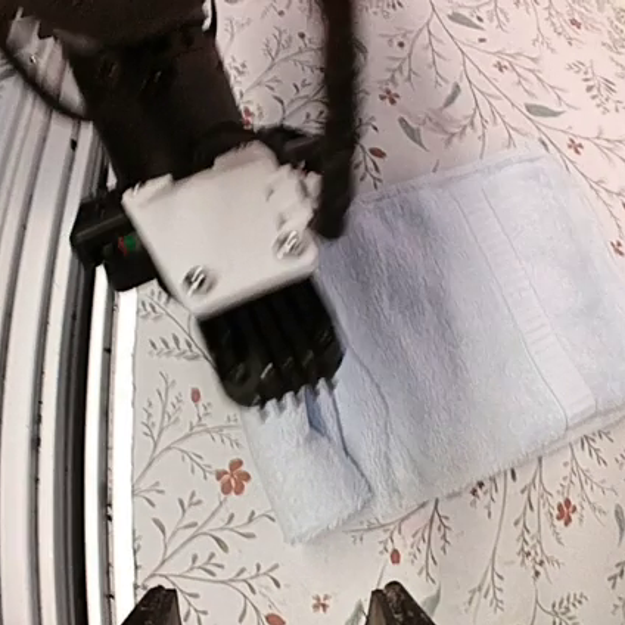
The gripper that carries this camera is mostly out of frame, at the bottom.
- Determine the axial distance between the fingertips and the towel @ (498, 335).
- 18.0 cm or so.
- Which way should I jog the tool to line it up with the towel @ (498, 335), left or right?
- Right.
